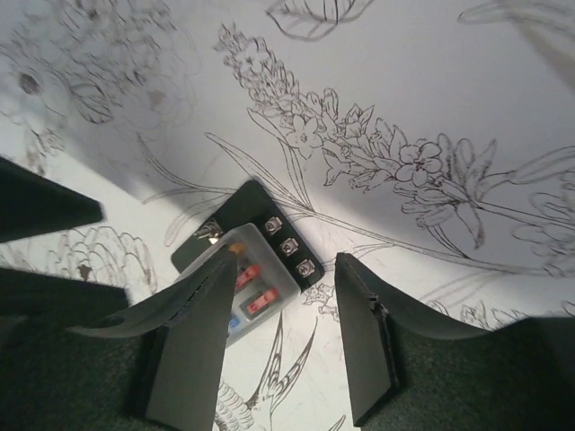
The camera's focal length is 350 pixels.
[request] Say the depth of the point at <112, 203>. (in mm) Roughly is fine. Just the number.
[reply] 258
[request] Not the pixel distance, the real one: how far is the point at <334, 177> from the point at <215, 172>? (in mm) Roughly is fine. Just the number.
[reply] 76
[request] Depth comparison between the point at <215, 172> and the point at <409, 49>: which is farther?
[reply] point at <215, 172>
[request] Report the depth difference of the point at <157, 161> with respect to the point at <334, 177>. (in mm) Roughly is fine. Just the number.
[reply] 46
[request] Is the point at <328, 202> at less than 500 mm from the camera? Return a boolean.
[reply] True
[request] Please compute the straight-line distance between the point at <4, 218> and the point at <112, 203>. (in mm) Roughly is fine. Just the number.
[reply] 69
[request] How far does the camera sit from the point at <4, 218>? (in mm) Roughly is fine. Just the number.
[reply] 197
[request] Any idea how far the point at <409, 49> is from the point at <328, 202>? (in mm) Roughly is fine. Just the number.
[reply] 84
